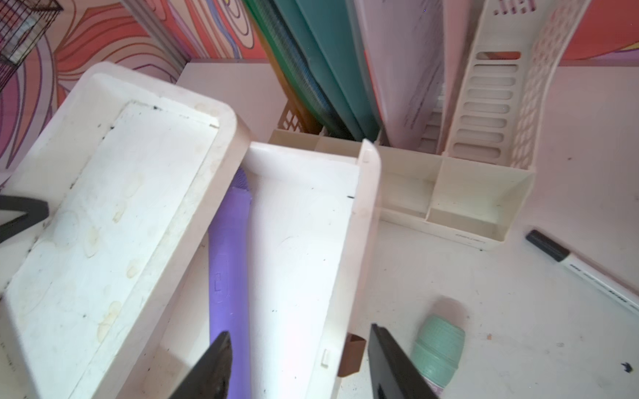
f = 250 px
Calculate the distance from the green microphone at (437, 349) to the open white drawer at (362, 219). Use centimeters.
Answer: A string stretched from the green microphone at (437, 349) to the open white drawer at (362, 219) would measure 20.9 cm.
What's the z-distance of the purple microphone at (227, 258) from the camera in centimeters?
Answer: The camera depth at the purple microphone at (227, 258) is 21.0 cm.
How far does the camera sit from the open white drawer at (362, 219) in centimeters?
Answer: From where the picture was taken, the open white drawer at (362, 219) is about 16.3 cm away.
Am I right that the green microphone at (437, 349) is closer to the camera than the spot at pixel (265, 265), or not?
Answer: No
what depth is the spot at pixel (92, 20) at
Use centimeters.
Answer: The range from the camera to the spot at pixel (92, 20) is 52.1 cm.
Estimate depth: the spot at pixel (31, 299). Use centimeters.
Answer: From where the picture was taken, the spot at pixel (31, 299) is about 19.7 cm away.
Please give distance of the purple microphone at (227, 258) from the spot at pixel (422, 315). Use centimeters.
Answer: The vector from the purple microphone at (227, 258) to the spot at pixel (422, 315) has a length of 26.2 cm.
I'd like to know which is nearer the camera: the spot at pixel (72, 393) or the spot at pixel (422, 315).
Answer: Of the spot at pixel (72, 393) and the spot at pixel (422, 315), the one in front from the camera's view is the spot at pixel (72, 393).
